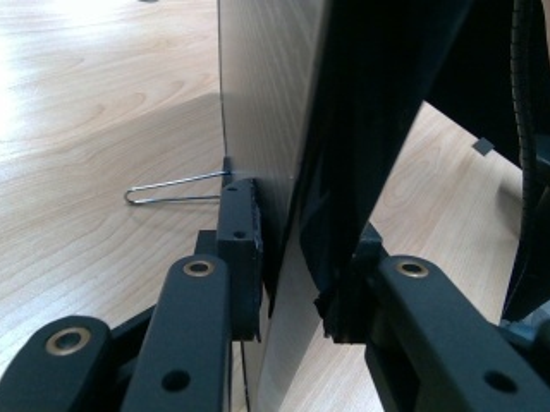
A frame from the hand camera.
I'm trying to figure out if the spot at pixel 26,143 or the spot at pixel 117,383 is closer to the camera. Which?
Closer: the spot at pixel 117,383
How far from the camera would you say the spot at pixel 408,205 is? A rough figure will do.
Its depth is about 37 centimeters.
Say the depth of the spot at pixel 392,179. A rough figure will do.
Around 39 centimeters.
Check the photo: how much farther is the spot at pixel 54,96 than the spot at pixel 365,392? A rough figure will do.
5 centimeters farther.
